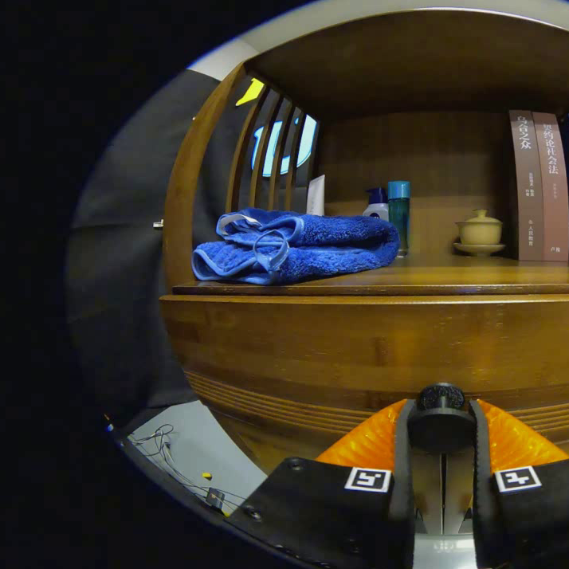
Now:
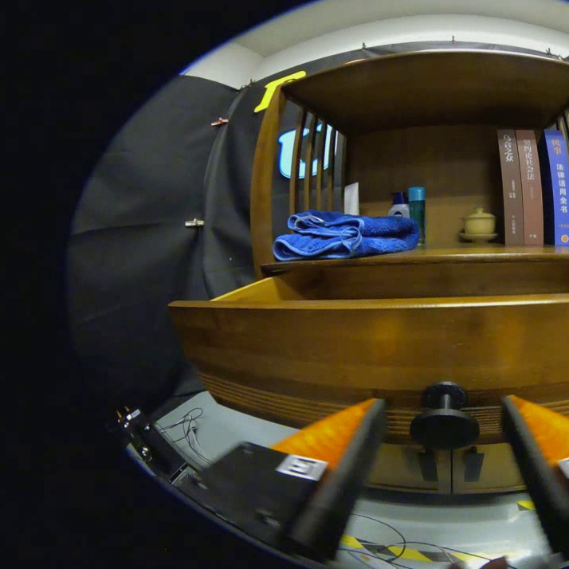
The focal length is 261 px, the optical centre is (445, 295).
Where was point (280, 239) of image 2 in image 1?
[199, 249]
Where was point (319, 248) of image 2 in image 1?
[236, 265]
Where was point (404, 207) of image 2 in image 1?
[382, 207]
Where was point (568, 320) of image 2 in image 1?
moved
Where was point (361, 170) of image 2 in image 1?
[334, 164]
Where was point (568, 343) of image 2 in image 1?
moved
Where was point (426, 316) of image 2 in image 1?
moved
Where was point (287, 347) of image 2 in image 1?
moved
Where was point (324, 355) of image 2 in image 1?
moved
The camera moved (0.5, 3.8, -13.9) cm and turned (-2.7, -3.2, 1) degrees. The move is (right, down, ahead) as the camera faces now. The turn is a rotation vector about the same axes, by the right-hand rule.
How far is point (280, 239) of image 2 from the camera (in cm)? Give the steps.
In image 1: (199, 249)
Lens distortion: too large to triangulate
Estimated depth ≈ 31.6 cm
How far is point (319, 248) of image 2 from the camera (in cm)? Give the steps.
In image 1: (236, 265)
Lens distortion: too large to triangulate
Estimated depth ≈ 29.9 cm
